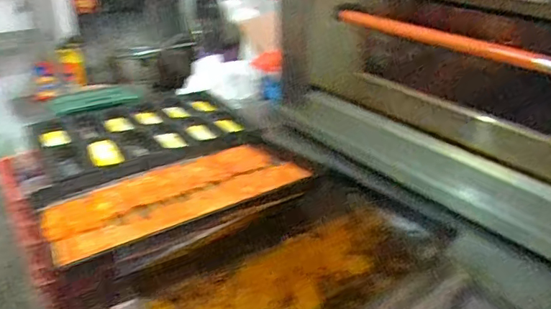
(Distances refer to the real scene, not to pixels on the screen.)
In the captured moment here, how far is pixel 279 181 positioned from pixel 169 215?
0.840 feet

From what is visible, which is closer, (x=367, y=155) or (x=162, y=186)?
(x=162, y=186)

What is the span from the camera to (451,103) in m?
1.167

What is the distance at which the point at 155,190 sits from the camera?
1.184m

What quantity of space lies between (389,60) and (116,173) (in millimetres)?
765

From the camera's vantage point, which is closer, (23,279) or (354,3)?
(354,3)

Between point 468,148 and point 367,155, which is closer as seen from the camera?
point 468,148

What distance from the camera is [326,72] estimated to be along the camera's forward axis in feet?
4.749

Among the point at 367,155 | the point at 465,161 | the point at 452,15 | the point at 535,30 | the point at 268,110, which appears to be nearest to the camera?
the point at 535,30

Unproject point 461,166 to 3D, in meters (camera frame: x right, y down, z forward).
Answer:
(0.455, 0.029, 1.205)

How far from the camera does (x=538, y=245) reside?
3.460 feet

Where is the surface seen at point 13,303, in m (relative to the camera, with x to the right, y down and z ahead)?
(-1.101, 0.627, 2.070)

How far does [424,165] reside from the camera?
1.286m

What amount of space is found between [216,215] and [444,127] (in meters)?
0.591

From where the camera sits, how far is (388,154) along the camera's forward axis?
1379mm

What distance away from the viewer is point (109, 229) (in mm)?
1013

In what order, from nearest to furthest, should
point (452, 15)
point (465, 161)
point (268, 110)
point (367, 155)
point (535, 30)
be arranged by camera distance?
point (535, 30)
point (452, 15)
point (465, 161)
point (367, 155)
point (268, 110)

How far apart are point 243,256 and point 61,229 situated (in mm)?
388

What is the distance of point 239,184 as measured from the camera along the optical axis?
1152 millimetres

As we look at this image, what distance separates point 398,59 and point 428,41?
0.371 feet

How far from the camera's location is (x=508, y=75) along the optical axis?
97.6 centimetres

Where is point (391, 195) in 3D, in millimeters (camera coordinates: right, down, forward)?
(286, 102, 1215)

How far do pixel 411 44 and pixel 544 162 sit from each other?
403mm
